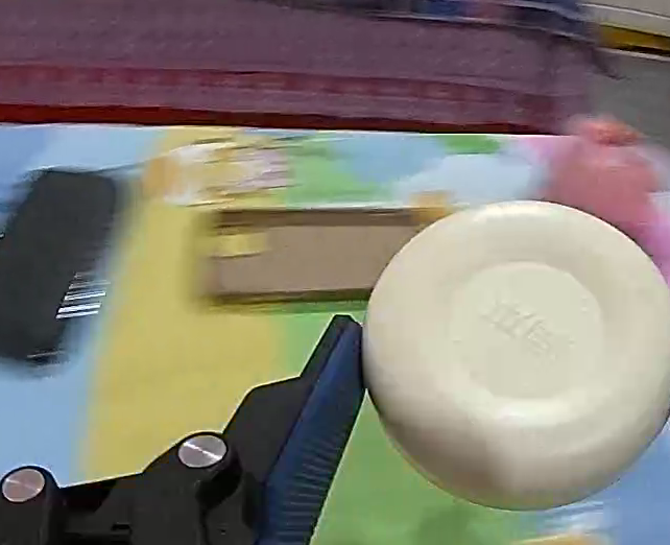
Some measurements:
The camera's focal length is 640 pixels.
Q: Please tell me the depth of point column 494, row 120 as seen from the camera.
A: It's roughly 114.7 centimetres from the lens.
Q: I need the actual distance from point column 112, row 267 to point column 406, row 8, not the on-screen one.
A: Estimated: 82.1 centimetres.
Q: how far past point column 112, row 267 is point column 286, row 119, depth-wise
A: 77.3 centimetres.
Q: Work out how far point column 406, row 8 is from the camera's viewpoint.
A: 102.1 centimetres.
